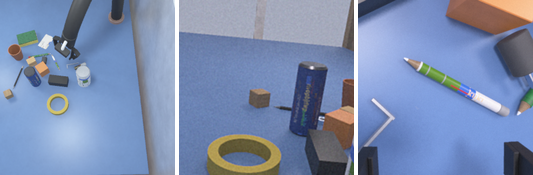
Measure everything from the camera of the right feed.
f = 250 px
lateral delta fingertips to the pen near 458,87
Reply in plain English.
Best guess: 0.022 m right.
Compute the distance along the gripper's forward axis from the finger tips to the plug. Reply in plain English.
It's 0.081 m.
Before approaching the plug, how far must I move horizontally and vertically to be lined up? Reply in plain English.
Go 0.074 m right and 0.054 m up.
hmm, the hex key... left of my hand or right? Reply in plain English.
Going by the photo, left.
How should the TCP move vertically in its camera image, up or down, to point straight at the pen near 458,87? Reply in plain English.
Up, in its own frame.
